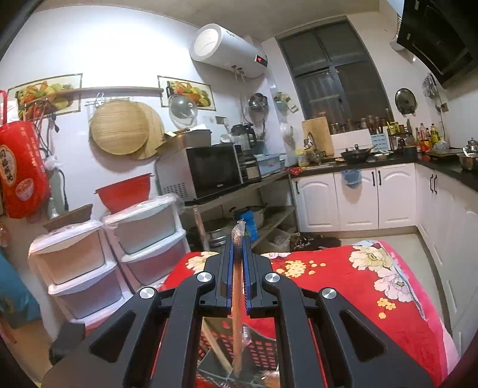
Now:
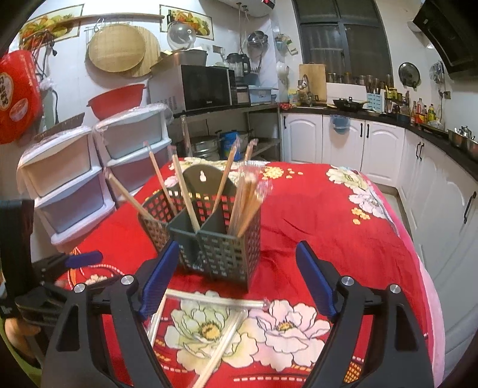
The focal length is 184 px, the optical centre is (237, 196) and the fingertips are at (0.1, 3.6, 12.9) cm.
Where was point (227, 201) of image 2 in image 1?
[252, 344]
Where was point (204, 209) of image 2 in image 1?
[230, 346]
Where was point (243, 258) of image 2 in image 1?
out of view
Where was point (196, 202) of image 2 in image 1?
[222, 340]
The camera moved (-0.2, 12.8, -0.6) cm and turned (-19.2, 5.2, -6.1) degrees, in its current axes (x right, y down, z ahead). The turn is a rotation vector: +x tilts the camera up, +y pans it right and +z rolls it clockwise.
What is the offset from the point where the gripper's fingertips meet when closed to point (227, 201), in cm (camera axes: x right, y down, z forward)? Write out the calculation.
In image 1: (252, 344)
Lens distortion: too large to triangulate
Depth ≈ 26.9 cm
Right of the camera = (x - centre x) · depth / focal length = (227 - 237) · 26.9 / 184 = -1.5 cm
Down from the camera = (y - centre y) · depth / focal length = (201 - 196) · 26.9 / 184 = 0.7 cm
Offset = (right, down, depth) - fingertips = (-1.5, 0.7, 26.9) - (0.1, 3.6, 12.9) = (-1.6, -2.9, 14.0) cm
Would the fingertips close on that exact spot? no
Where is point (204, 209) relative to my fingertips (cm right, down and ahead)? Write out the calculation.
In image 1: (230, 346)
Lens distortion: too large to triangulate
Depth ≈ 29.3 cm
Right of the camera = (x - centre x) · depth / focal length = (204 - 237) · 29.3 / 184 = -5.3 cm
Down from the camera = (y - centre y) · depth / focal length = (209 - 196) · 29.3 / 184 = 2.1 cm
Offset = (right, down, depth) - fingertips = (-5.3, 2.1, 29.3) - (0.1, 3.6, 12.9) = (-5.4, -1.5, 16.4) cm
Would the fingertips close on that exact spot? no
